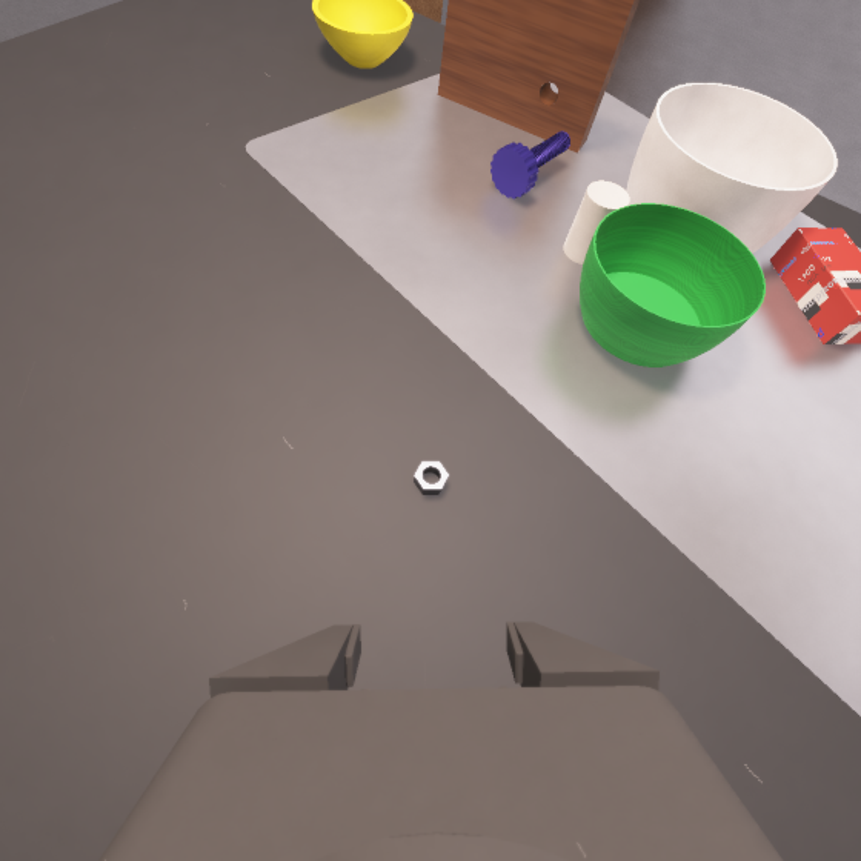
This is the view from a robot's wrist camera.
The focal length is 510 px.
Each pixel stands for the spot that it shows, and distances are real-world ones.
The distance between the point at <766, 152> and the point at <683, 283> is 16.3 centimeters.
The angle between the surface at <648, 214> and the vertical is 2°.
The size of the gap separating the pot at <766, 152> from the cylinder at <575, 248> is 3.9 centimeters.
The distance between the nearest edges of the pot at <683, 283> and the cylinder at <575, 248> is 0.5 centimeters.
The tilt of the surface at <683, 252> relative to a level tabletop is 78°.
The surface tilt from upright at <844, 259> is 90°.
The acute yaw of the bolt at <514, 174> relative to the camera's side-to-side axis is 47°.
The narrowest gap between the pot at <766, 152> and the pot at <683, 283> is 2.5 centimeters.
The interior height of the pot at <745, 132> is 6.4 centimeters.
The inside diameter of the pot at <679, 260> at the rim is 10.6 centimeters.
